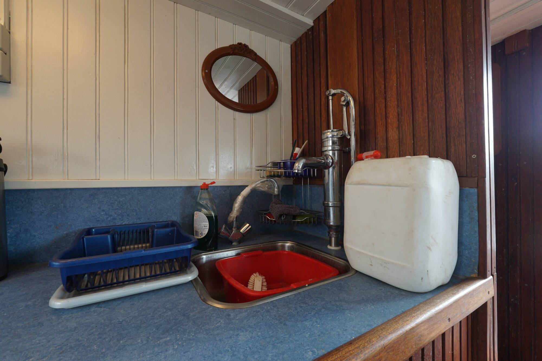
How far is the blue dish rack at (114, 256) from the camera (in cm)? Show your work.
Edges: (49, 265), (194, 237)
Real span ≈ 43.5 cm
Span in pixels = √((194 − 49)² + (265 − 237)²) = 148 px
Focal length ≈ 230 px
Distance = focal length × real span / span in pixels = 230 × 43.5 / 148 = 67.6 cm
